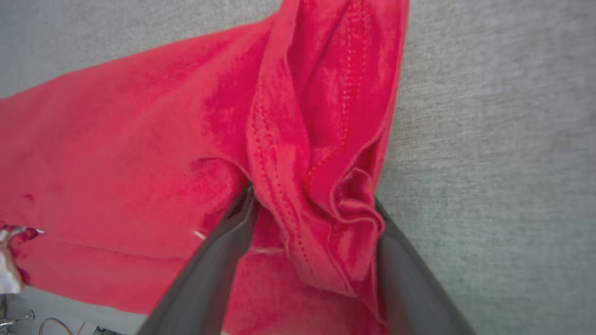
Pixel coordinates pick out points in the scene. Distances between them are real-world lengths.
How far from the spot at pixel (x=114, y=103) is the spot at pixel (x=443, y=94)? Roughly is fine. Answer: Close to 15cm.
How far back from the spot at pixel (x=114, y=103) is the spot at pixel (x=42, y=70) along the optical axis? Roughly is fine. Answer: The gap is 3cm.
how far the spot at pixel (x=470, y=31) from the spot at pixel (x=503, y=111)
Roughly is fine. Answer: The distance is about 3cm.
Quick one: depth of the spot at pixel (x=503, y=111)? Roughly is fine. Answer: The spot at pixel (x=503, y=111) sits about 7cm away.
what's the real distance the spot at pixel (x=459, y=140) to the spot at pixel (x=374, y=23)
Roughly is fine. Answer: It's about 5cm.
